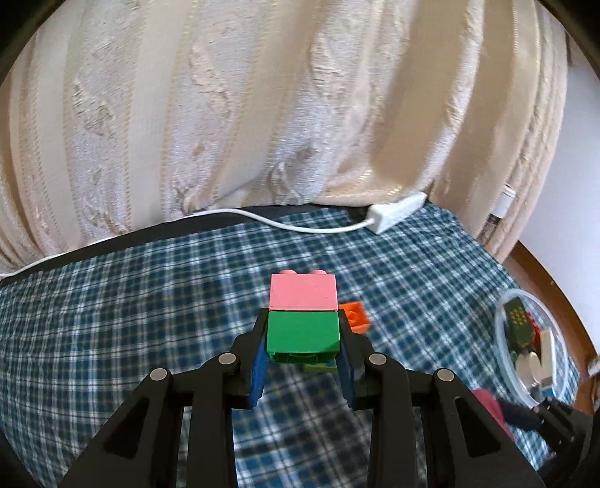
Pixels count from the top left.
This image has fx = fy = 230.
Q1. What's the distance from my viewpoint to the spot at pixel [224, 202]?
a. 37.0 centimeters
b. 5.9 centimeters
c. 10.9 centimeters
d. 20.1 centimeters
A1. a.

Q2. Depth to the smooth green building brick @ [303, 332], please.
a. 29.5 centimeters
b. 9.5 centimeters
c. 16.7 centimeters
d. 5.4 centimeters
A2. b.

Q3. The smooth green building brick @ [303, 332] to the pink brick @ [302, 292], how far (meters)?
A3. 0.020 meters.

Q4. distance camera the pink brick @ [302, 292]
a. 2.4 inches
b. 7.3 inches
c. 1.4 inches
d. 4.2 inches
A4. d.

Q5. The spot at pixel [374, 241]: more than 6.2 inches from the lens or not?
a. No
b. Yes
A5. b.

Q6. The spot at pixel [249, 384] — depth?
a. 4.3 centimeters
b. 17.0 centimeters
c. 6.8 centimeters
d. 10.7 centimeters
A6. c.

